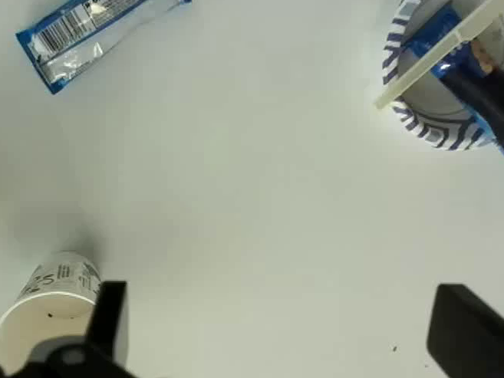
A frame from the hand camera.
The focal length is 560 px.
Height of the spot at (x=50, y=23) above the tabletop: 0.021 m
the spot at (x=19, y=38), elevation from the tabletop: 0.020 m
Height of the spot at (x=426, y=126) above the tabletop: 0.020 m
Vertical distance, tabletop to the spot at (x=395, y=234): 0.000 m
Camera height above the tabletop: 0.466 m
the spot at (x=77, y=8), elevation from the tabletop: 0.020 m
